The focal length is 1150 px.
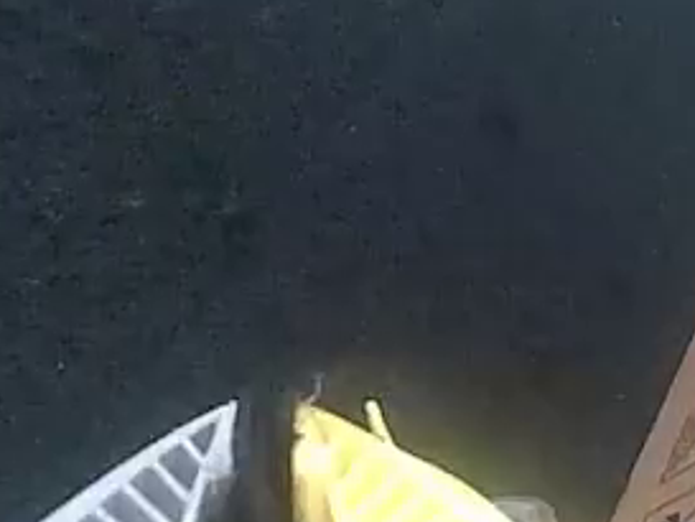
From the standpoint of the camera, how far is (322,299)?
0.241 metres

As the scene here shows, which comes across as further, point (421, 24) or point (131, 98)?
point (421, 24)

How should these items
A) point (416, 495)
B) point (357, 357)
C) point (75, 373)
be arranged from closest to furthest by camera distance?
point (416, 495)
point (75, 373)
point (357, 357)

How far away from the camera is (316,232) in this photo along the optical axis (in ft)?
0.817

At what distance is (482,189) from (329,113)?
4.3 centimetres

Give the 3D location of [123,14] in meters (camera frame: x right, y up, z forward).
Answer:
(-0.049, 0.054, 0.253)

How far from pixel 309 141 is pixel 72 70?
0.178ft

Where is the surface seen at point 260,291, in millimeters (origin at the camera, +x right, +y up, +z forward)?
(-18, -6, 234)

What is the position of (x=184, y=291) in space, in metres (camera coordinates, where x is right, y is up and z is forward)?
(-0.032, -0.006, 0.225)

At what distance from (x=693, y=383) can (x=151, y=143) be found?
13.7cm

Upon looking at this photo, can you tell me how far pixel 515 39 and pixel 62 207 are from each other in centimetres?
15.1

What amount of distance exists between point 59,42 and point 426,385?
0.342 feet

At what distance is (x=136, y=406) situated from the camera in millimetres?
208

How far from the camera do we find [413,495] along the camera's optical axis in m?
0.120

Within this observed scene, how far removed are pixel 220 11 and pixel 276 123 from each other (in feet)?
0.102

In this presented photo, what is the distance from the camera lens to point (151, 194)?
9.17 inches

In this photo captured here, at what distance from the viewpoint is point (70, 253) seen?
0.713 feet

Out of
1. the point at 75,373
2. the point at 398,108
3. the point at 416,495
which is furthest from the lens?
the point at 398,108

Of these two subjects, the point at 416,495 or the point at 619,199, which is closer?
the point at 416,495

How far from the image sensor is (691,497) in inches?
8.85

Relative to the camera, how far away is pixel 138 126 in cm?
24.0

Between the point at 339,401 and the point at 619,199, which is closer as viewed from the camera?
the point at 339,401

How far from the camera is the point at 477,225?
27.5cm
